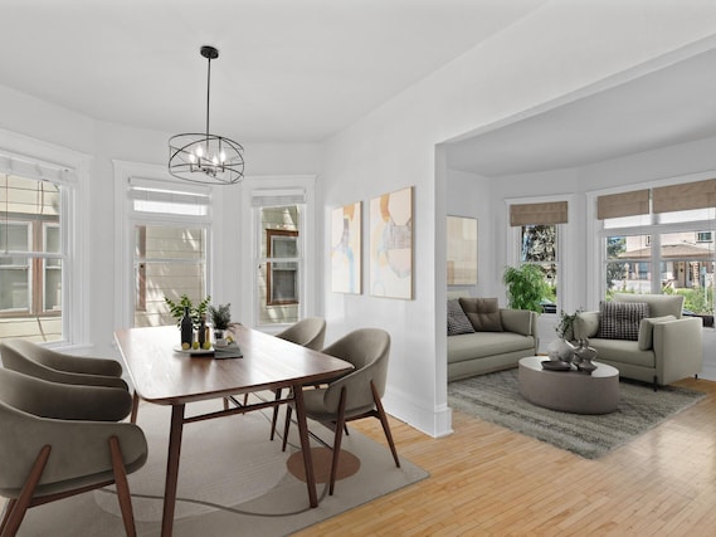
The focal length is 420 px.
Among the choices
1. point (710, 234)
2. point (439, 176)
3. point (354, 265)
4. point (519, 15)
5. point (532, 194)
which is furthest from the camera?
point (532, 194)

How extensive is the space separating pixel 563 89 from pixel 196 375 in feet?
8.27

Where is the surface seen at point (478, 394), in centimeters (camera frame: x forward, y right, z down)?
(427, 121, 127)

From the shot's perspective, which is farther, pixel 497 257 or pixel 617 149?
pixel 497 257

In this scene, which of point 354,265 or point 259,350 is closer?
point 259,350

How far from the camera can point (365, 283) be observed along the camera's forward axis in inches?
165

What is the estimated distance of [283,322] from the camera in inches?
206

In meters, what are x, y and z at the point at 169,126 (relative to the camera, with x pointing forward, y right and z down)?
(4.46, -2.05, -1.54)

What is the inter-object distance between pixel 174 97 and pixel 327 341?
2.96 meters

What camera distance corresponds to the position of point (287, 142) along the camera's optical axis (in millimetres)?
5011

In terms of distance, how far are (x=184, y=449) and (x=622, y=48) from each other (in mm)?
3564

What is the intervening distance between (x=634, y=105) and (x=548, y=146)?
4.22ft

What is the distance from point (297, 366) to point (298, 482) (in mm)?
771

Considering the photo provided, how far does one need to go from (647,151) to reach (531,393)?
3.72 m

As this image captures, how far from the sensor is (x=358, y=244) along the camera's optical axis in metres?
4.26

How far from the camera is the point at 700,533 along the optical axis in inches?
83.4

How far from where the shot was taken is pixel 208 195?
4.90m

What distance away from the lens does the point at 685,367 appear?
181 inches

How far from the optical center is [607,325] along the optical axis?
16.8ft

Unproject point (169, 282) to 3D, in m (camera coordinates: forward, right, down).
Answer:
(4.78, -2.20, 0.16)

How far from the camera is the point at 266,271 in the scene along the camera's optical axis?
5.15 meters

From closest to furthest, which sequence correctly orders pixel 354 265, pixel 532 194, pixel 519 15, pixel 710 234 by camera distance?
pixel 519 15 → pixel 354 265 → pixel 710 234 → pixel 532 194

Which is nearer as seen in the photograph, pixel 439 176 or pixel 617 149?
pixel 439 176
